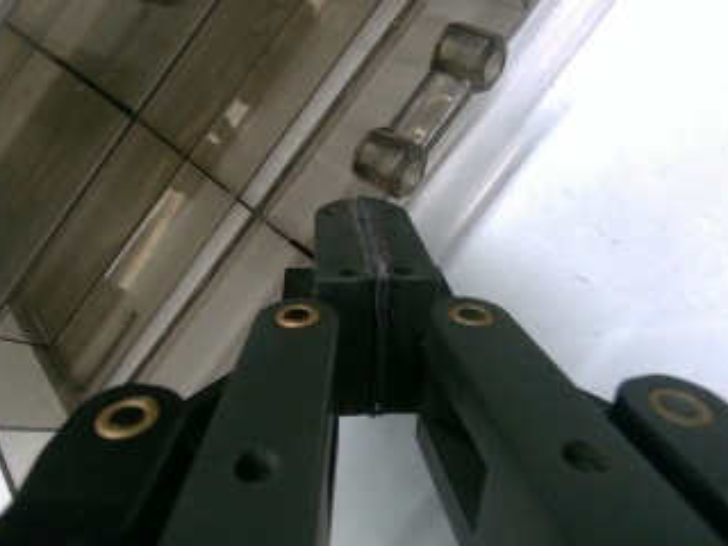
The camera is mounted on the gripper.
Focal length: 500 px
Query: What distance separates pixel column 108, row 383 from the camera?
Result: 13.0 cm
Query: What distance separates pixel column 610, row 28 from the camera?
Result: 10.5 cm
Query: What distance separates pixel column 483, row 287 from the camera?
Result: 9.9 cm
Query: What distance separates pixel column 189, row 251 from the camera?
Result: 13.0 cm
